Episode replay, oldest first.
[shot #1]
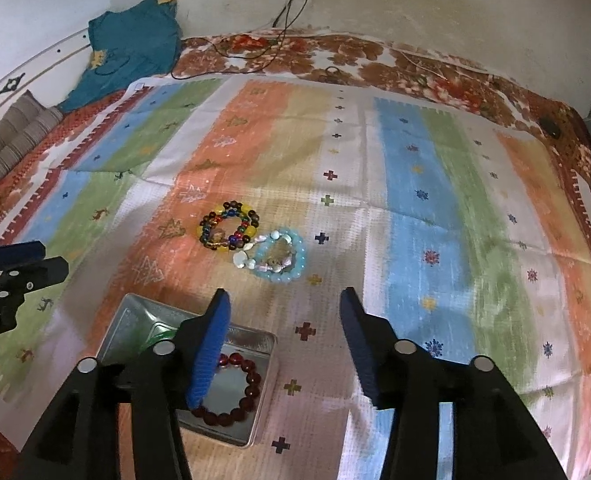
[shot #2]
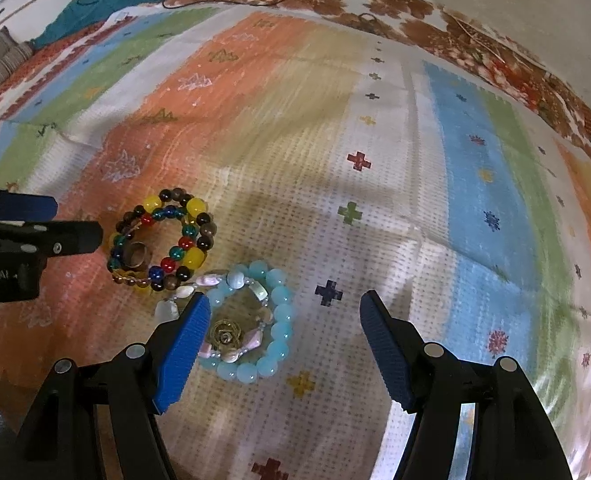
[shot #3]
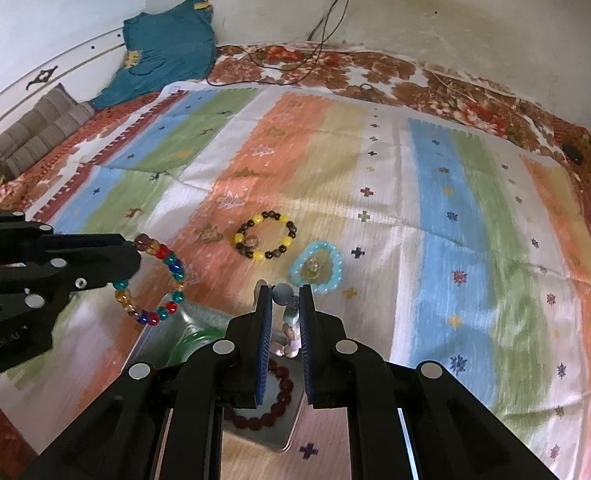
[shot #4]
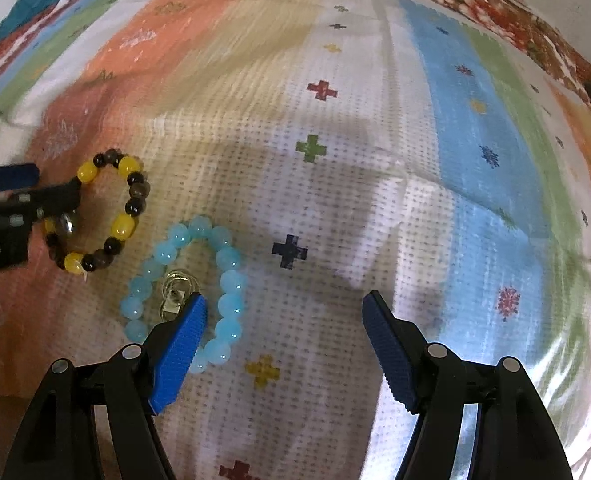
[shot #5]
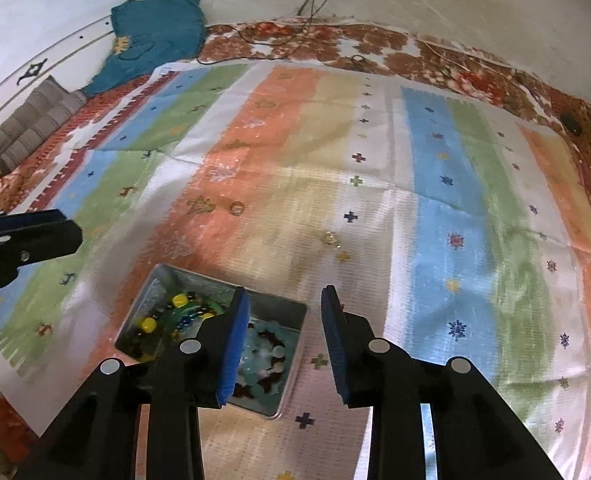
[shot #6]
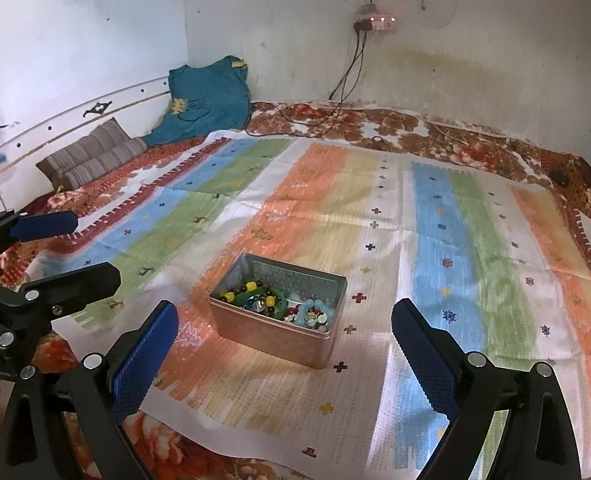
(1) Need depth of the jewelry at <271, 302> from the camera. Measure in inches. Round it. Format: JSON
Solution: {"result_in": 14}
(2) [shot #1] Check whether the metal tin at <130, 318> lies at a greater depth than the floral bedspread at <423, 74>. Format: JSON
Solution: {"result": false}
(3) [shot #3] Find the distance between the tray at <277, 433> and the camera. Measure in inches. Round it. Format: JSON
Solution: {"result_in": 8}
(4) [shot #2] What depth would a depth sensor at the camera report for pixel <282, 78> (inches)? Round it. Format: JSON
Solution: {"result_in": 10}
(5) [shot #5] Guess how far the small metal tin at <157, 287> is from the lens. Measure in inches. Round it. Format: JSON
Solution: {"result_in": 9}
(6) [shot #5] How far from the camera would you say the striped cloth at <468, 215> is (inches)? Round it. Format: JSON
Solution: {"result_in": 13}
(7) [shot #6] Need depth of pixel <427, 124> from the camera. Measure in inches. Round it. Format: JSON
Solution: {"result_in": 35}
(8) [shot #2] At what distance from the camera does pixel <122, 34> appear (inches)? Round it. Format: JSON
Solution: {"result_in": 13}
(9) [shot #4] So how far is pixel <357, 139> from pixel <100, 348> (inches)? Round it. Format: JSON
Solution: {"result_in": 7}
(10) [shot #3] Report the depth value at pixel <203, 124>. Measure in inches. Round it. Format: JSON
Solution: {"result_in": 21}
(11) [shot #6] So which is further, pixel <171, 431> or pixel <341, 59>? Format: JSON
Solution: {"result": "pixel <341, 59>"}
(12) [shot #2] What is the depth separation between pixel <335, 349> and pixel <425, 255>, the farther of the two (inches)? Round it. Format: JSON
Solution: {"result_in": 1}
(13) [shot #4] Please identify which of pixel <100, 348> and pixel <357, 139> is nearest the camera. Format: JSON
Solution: {"result": "pixel <100, 348>"}
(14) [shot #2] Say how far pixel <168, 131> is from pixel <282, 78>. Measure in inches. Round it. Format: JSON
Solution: {"result_in": 5}
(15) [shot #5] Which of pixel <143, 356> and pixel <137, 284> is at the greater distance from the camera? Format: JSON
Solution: {"result": "pixel <137, 284>"}
